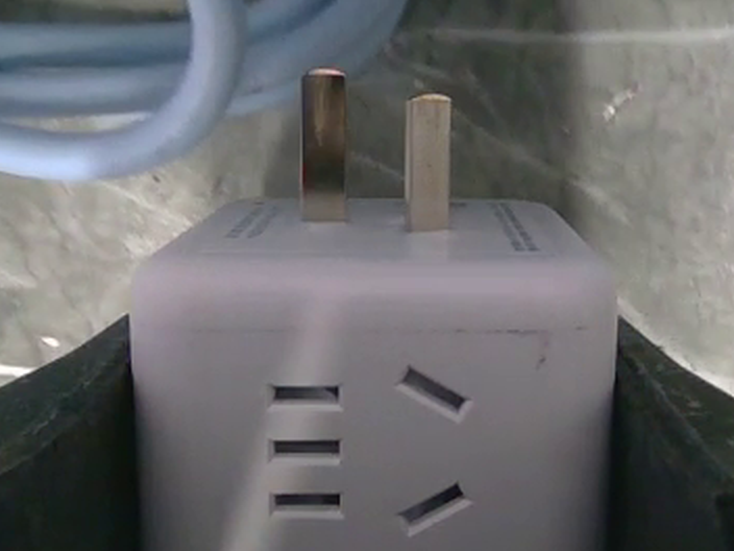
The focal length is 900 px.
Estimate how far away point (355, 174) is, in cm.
16.0
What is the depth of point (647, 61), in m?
0.146
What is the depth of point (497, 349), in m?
0.094
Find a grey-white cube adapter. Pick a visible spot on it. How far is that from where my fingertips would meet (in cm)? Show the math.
Where the fingertips would meet: pixel (392, 307), depth ≈ 14.9 cm
Grey-white cube adapter: pixel (374, 337), depth ≈ 9.4 cm
Ahead = object depth − fingertip depth = 9.4 − 14.9 = -5.5 cm
Right of the fingertips ≈ 0.0 cm
Down from the fingertips ≈ -0.3 cm
Straight-line distance = √(ahead² + right² + down²) = √((-5.5)² + 0.0² + (-0.3)²) = 5.5 cm
